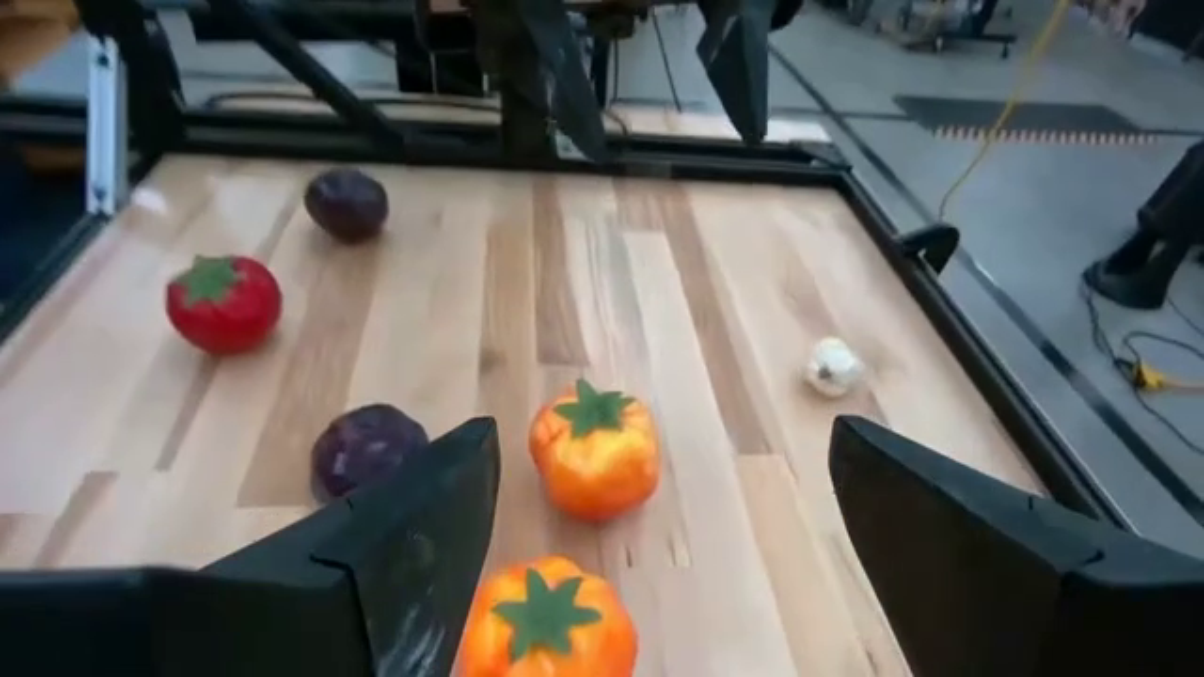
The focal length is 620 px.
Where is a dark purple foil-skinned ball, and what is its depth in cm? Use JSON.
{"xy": [373, 435], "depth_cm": 34.5}
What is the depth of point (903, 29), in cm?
446.1
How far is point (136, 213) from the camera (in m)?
0.569
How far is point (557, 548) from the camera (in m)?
0.354
